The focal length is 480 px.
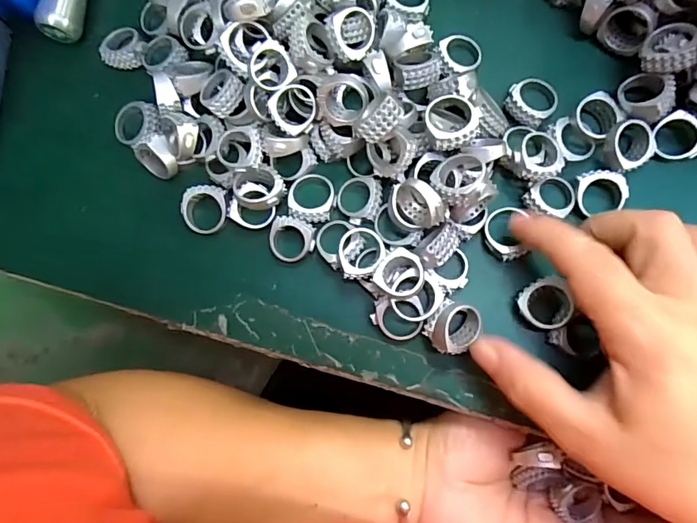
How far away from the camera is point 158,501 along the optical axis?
0.737ft

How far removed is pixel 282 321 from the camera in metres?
0.242

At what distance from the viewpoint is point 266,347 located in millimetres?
242

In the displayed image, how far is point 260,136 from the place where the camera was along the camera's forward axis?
0.234 metres

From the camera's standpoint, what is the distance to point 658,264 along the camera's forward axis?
0.615 feet

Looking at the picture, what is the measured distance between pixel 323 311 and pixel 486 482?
0.383ft

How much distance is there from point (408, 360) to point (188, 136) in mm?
153

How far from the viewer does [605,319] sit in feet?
0.602

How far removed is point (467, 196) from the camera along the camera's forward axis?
0.208 metres

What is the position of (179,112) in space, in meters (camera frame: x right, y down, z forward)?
(-0.087, -0.076, 0.245)

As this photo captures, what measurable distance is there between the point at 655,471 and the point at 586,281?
0.240 feet

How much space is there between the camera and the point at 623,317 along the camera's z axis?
17.9 cm

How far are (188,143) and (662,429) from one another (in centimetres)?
23.4

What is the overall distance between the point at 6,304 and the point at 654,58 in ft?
4.534

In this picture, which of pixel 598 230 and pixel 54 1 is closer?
pixel 598 230

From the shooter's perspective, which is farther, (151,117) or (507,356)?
(151,117)

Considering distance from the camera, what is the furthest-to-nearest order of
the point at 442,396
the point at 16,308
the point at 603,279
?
1. the point at 16,308
2. the point at 442,396
3. the point at 603,279

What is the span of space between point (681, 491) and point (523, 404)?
59 mm

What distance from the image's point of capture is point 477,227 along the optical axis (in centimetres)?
23.1

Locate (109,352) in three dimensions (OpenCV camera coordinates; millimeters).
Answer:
(-497, 189, 994)

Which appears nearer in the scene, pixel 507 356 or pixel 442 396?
pixel 507 356

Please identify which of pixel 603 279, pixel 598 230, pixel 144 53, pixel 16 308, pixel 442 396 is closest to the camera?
pixel 603 279

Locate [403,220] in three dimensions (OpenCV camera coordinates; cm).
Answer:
(2.6, -1.9, 22.4)
